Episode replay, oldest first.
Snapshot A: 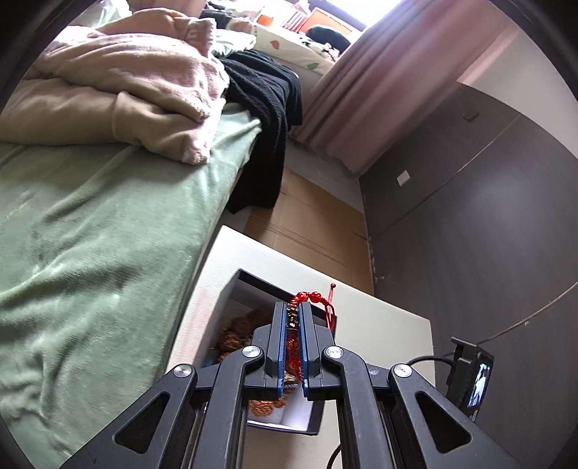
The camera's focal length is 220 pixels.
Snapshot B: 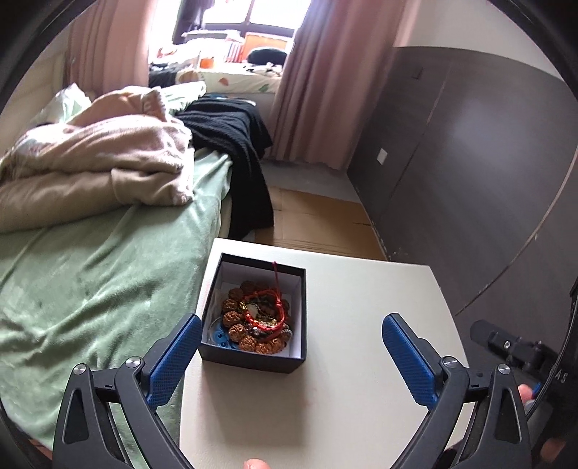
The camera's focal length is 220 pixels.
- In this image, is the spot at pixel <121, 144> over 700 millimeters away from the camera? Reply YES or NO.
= NO
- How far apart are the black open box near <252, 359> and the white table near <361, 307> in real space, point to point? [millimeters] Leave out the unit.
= 191
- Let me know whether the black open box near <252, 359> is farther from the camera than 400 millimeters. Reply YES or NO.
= NO
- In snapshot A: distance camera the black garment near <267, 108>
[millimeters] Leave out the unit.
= 472
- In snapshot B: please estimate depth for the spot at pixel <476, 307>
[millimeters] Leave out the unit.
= 533
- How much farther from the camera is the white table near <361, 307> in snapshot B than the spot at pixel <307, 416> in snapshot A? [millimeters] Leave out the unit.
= 169
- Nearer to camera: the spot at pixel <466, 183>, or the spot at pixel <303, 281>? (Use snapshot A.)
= spot at pixel <303, 281>
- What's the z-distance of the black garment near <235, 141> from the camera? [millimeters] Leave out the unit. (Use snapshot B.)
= 602
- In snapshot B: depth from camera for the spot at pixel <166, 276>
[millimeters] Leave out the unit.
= 273
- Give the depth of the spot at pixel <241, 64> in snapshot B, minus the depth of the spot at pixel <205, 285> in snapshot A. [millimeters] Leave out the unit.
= 1125
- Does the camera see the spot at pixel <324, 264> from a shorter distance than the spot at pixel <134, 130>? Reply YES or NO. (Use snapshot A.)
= NO
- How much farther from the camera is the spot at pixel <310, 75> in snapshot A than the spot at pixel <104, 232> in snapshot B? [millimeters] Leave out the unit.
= 810
